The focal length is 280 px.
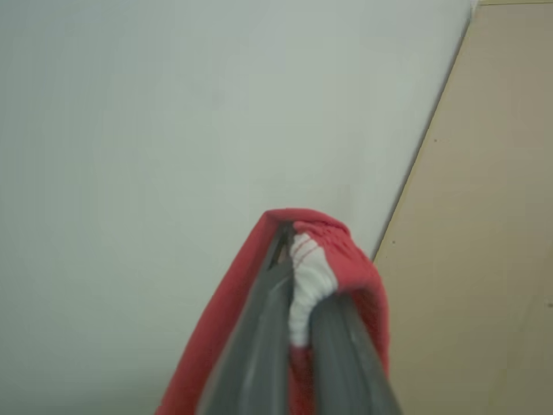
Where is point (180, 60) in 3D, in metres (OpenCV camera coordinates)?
(-0.114, -0.176, 0.340)

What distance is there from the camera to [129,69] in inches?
12.34

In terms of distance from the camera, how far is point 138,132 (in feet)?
1.134

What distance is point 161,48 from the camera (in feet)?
1.067

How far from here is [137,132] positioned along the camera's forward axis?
13.61 inches

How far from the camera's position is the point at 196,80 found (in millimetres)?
358

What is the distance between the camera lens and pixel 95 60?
0.951 feet

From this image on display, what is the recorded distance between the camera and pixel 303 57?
443 mm

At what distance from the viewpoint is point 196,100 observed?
36.6cm

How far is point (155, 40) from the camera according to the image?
0.320 m

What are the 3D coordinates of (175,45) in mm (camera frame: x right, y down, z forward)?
(-118, -191, 334)

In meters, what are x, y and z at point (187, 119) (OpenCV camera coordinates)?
(-0.114, -0.114, 0.367)
